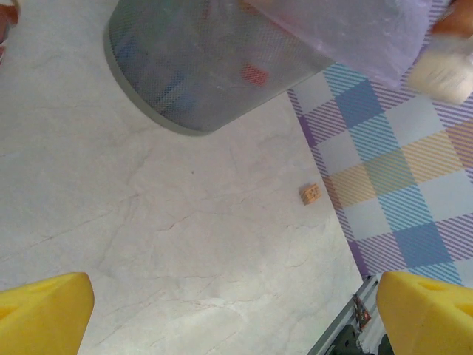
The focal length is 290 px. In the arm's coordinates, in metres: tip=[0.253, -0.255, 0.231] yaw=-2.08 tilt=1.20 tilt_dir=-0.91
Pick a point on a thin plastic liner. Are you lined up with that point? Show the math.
Thin plastic liner: pixel (373, 36)
Going straight down, the gripper lands at: (37, 333)
Error right in the image ≈ 0.106 m
Error up in the image ≈ 0.199 m
Image right, in the arm's axes = (cos(yaw), sin(yaw)) = (cos(-2.08), sin(-2.08)) = (-0.487, -0.873)
Image up, in the arm's axes = (-sin(yaw), cos(yaw)) = (0.873, -0.487)
Move = error right · image right + error up · image up = 0.106 · (-0.487, -0.873) + 0.199 · (0.873, -0.487) = (0.122, -0.189) m
New position = tip + move = (0.253, -0.255) + (0.122, -0.189) = (0.375, -0.444) m
Distance to move = √(0.122² + (-0.189)²) = 0.225 m
Lined up (within 0.02 m)? 0.225 ≥ 0.02, so no
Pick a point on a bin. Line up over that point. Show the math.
Bin: pixel (196, 63)
Going straight down, the gripper lands at: (37, 333)
Error right in the image ≈ 0.037 m
Error up in the image ≈ 0.242 m
Image right, in the arm's axes = (cos(yaw), sin(yaw)) = (cos(-2.08), sin(-2.08)) = (-0.487, -0.873)
Image up, in the arm's axes = (-sin(yaw), cos(yaw)) = (0.873, -0.487)
Move = error right · image right + error up · image up = 0.037 · (-0.487, -0.873) + 0.242 · (0.873, -0.487) = (0.193, -0.150) m
New position = tip + move = (0.253, -0.255) + (0.193, -0.150) = (0.446, -0.405) m
Distance to move = √(0.193² + (-0.150)²) = 0.244 m
Lined up already (within 0.02 m)? 0.244 ≥ 0.02, so no
